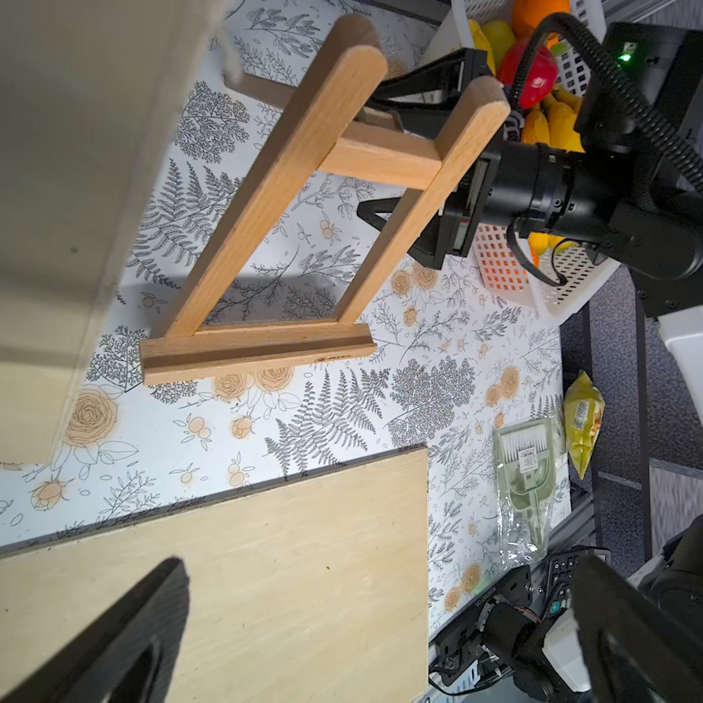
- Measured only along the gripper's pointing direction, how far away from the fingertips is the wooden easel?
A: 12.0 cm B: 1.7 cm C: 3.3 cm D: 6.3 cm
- A
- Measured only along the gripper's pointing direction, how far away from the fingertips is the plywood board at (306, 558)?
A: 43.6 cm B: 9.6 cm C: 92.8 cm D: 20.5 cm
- D
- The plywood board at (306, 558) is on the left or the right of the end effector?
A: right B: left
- B
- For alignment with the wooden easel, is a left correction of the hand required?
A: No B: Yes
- B
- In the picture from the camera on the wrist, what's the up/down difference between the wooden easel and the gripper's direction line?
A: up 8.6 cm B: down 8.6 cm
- A
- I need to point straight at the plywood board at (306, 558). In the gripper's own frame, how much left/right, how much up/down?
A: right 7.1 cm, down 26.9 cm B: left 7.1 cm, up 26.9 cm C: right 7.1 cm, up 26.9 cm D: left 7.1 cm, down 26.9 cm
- D
